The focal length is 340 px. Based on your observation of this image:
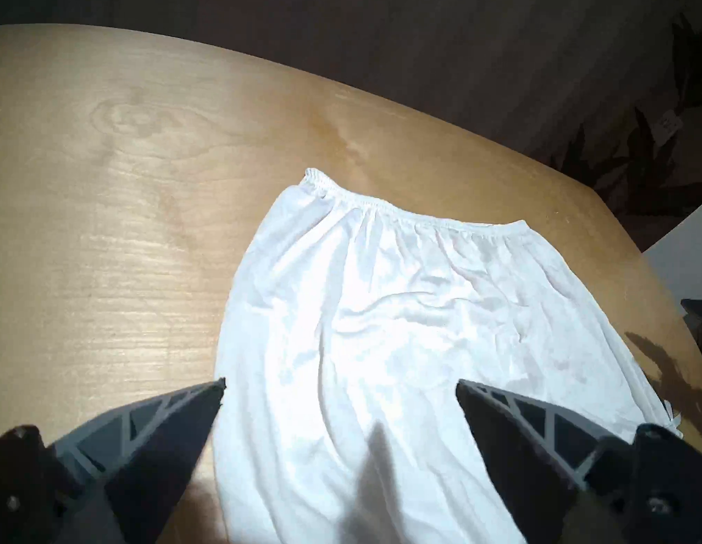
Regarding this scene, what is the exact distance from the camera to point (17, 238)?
14.6 centimetres

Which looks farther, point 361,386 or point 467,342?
point 467,342

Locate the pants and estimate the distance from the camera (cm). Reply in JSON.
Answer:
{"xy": [387, 373], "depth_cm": 19.3}

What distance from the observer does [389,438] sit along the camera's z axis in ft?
0.554

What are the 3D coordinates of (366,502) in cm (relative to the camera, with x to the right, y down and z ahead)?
(0.7, 10.6, 14.3)

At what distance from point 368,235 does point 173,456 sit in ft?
0.674

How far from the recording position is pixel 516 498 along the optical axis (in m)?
0.070

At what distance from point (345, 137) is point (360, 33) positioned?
2.434 ft

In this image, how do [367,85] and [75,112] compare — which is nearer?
[75,112]

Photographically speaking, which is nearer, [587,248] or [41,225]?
[41,225]

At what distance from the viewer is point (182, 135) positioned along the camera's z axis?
246 millimetres

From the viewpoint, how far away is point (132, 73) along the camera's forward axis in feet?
0.880

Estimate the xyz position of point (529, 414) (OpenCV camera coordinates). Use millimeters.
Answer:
(44, 35, 78)

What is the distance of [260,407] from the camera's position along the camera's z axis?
5.88 inches

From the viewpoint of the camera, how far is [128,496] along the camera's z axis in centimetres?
5.9

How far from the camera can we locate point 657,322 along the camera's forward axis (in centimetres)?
47.5

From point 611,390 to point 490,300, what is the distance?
16.0 centimetres

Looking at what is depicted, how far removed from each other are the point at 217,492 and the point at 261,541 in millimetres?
26
